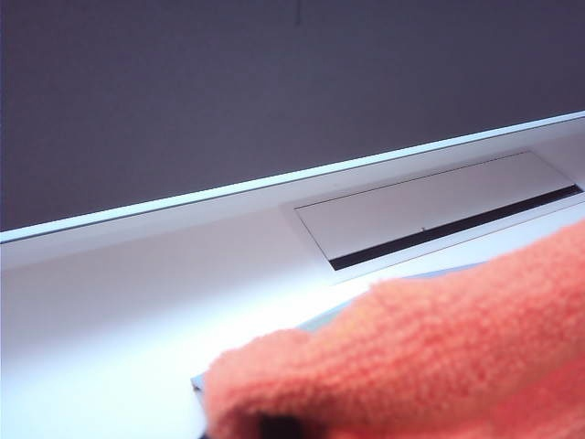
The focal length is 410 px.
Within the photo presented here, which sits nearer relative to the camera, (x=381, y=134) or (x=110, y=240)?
(x=110, y=240)

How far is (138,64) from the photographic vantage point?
31.6 centimetres

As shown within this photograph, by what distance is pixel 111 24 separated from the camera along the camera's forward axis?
0.953 feet

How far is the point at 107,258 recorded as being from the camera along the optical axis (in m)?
0.381

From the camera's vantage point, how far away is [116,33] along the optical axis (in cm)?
29.5

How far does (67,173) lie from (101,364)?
15.9 cm

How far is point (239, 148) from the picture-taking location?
415 mm

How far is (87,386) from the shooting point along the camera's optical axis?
29.6cm

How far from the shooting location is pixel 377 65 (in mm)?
421

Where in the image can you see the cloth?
[440,357]

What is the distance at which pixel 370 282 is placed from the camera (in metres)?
0.394

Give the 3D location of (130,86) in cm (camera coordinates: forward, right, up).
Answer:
(32.5, -13.2, 10.4)

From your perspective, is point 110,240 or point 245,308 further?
point 110,240

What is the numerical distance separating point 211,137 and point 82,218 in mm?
153

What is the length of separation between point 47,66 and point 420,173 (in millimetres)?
413

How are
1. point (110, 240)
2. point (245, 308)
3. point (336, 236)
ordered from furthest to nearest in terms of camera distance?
point (336, 236) > point (110, 240) > point (245, 308)

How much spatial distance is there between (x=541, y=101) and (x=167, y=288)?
1.873 feet

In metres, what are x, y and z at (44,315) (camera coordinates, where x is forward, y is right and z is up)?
(0.332, -0.204, -0.076)
